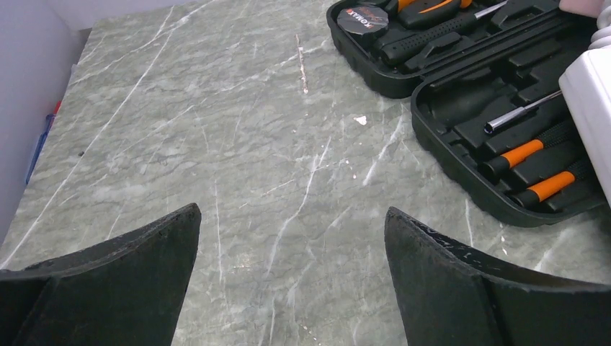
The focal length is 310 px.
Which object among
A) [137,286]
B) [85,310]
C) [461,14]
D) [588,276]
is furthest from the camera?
[461,14]

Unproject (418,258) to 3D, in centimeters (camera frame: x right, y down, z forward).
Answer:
(3.8, 2.8, 10.3)

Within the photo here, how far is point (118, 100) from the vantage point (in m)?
0.34

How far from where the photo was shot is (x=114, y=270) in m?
0.08

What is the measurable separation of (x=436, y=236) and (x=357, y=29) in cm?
27.3

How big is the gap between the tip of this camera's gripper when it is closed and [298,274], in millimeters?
91

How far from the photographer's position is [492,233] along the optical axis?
0.727ft

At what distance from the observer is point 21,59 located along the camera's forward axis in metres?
0.36

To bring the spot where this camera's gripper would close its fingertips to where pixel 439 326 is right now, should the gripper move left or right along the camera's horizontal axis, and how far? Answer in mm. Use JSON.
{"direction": "right", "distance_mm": 44}

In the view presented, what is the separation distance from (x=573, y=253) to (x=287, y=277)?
0.645 ft

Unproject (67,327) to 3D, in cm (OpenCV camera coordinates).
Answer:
(-5.1, 3.3, 6.6)

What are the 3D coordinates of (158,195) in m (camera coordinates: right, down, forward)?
(-0.128, 0.018, 0.272)

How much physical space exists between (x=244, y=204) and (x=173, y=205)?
63 millimetres

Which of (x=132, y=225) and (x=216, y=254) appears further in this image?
(x=132, y=225)

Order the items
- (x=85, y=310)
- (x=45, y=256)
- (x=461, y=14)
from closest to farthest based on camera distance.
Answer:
(x=85, y=310) → (x=45, y=256) → (x=461, y=14)

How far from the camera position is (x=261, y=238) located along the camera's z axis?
0.24m

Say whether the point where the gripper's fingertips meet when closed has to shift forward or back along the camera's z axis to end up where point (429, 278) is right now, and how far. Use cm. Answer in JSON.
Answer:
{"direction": "back", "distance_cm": 5.5}

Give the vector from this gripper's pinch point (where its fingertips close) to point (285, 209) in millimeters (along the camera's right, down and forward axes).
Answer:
(-9, 10, 101)

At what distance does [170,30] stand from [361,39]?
0.843 feet

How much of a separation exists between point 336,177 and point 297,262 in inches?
3.04

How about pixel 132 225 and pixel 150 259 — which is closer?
pixel 150 259

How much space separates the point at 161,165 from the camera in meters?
0.29

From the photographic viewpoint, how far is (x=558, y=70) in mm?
263

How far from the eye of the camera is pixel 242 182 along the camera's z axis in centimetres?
26.9

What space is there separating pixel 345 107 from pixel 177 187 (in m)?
0.17

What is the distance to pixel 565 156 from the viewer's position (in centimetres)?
22.0

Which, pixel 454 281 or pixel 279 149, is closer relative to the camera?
pixel 454 281
